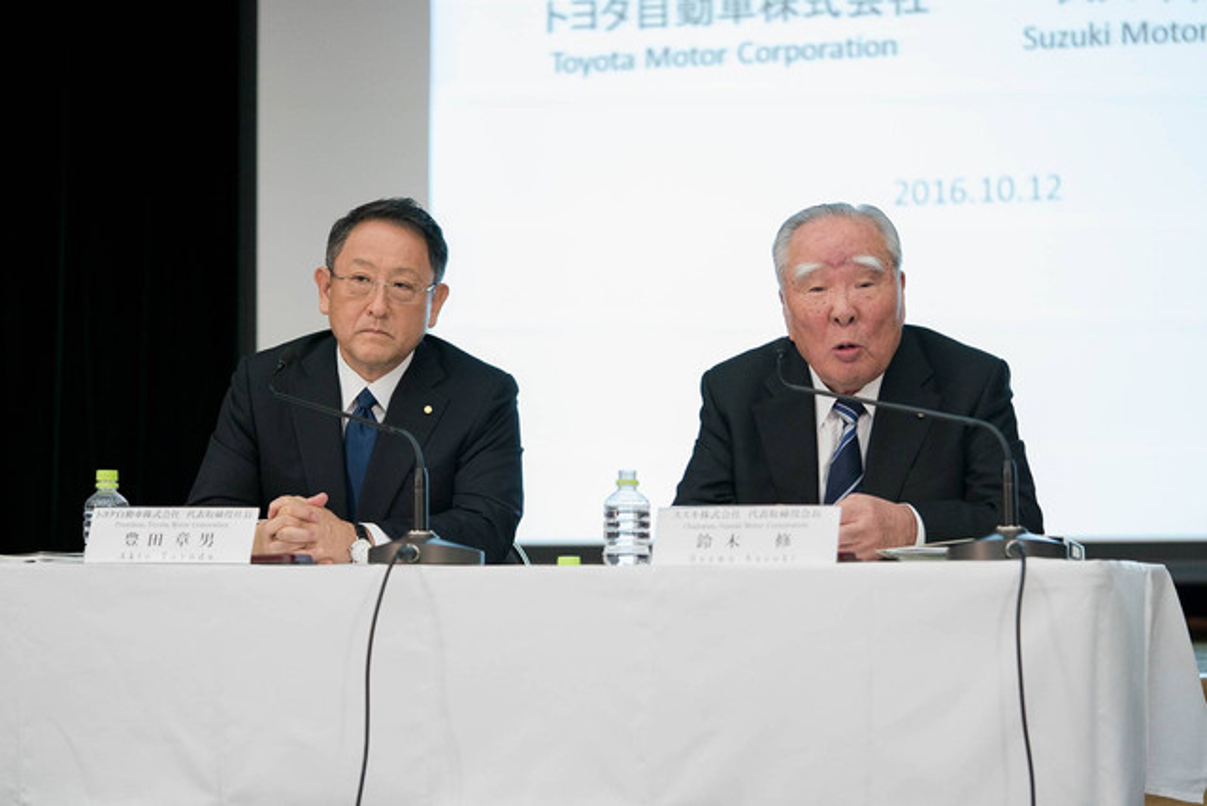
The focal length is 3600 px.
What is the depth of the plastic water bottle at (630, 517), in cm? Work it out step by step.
Endpoints: (627, 469), (626, 565)
Physical span ≈ 11.8 cm
Span in the image = √((627 − 626)² + (565 − 469)²) = 96 px
Depth = focal length × physical span ÷ span in the image = 3600 × 11.8 ÷ 96 = 442.5 cm
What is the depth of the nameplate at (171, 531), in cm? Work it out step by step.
Endpoints: (88, 534), (254, 534)
Physical span ≈ 18.3 cm
Span in the image = 254 − 88 = 166 px
Depth = focal length × physical span ÷ span in the image = 3600 × 18.3 ÷ 166 = 396.9 cm
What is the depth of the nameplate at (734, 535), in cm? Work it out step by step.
Endpoints: (654, 535), (839, 535)
Physical span ≈ 19.7 cm
Span in the image = 839 − 654 = 185 px
Depth = focal length × physical span ÷ span in the image = 3600 × 19.7 ÷ 185 = 383.4 cm
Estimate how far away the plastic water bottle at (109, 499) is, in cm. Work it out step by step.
Endpoints: (114, 469), (86, 544)
Physical span ≈ 10.0 cm
Span in the image = √((114 − 86)² + (544 − 469)²) = 80 px
Depth = focal length × physical span ÷ span in the image = 3600 × 10.0 ÷ 80 = 450.0 cm
